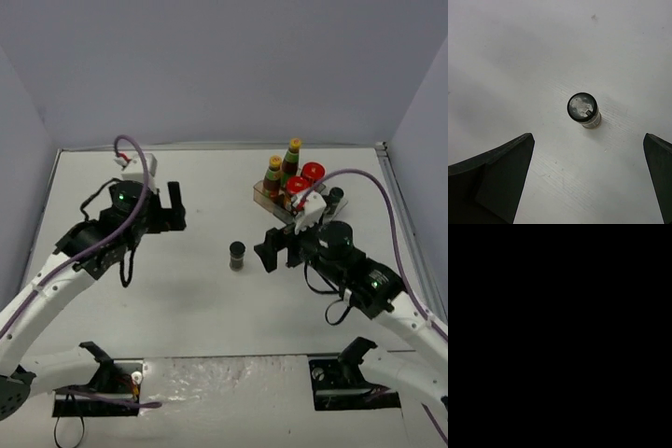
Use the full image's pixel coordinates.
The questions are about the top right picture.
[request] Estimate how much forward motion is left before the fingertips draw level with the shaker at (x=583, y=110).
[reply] 8 cm
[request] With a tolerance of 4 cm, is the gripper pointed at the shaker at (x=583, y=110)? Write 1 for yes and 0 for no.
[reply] 0
